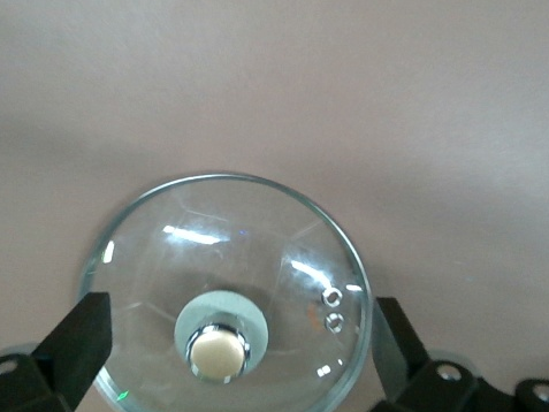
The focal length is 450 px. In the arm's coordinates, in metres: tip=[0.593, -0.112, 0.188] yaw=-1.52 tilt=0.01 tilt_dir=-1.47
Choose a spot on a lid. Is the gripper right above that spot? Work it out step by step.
Lid: at (239, 343)
Where the gripper would land: (254, 209)
Gap right in the picture ≈ -0.011 m
Gap up in the picture ≈ -0.082 m
Picture right, in the arm's axes = (cos(yaw), sin(yaw)) = (cos(-1.52), sin(-1.52)) = (0.051, -0.999)
Picture up, in the arm's axes = (-sin(yaw), cos(yaw)) = (0.999, 0.051)
Move = gap right × picture right + gap up × picture up = -0.011 × (0.051, -0.999) + (-0.082) × (0.999, 0.051) = (-0.082, 0.007) m
New position = tip + move = (0.593, -0.112) + (-0.082, 0.007) = (0.511, -0.105) m
Distance to move = √((-0.082)² + 0.007²) = 0.082 m
Lined up (within 0.02 m)? 0.082 ≥ 0.02, so no
